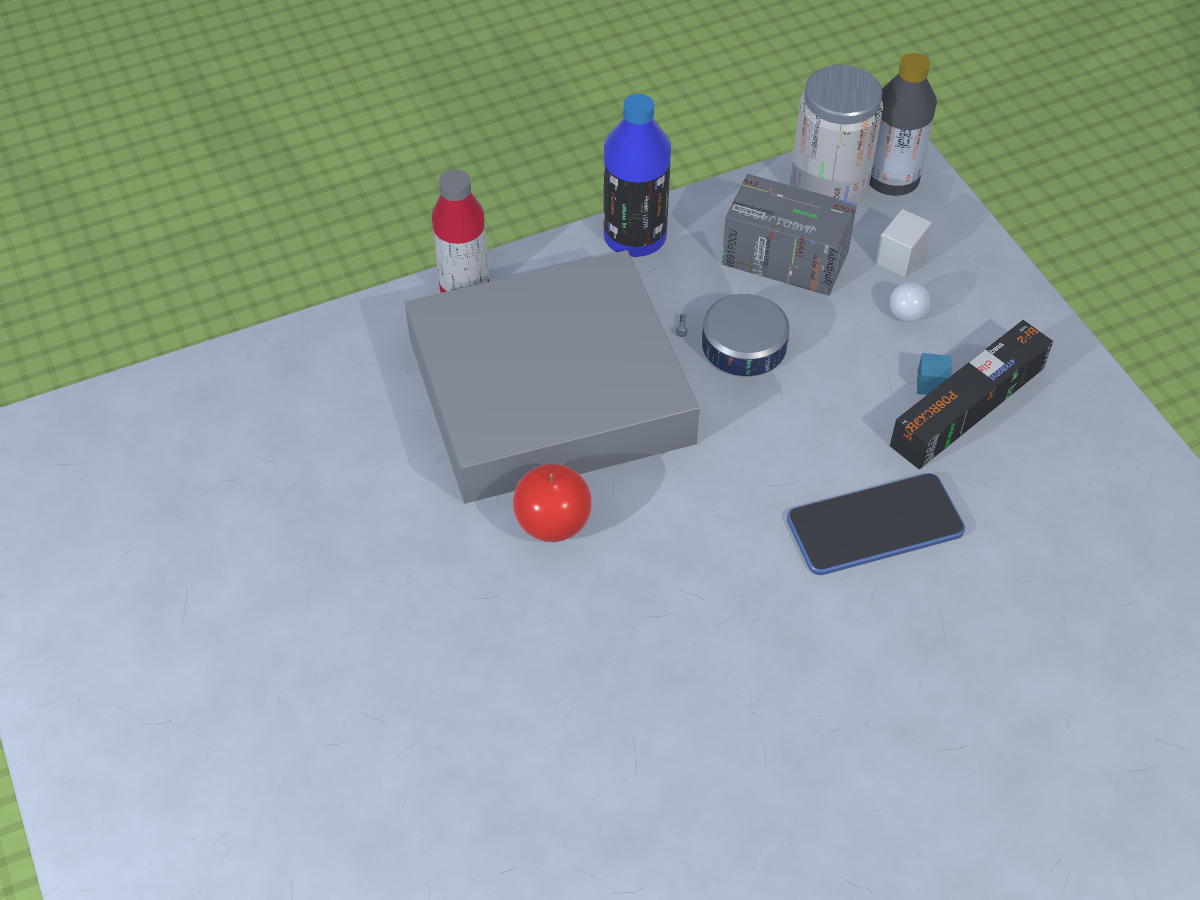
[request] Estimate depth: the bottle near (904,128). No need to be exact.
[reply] 6ft
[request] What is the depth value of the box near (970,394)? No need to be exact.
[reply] 5ft
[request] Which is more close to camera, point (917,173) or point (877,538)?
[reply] point (877,538)
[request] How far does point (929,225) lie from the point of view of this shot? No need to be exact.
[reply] 5ft
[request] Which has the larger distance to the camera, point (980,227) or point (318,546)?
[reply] point (980,227)
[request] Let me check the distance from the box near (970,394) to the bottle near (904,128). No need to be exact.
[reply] 1ft
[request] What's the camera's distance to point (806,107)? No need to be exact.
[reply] 5ft
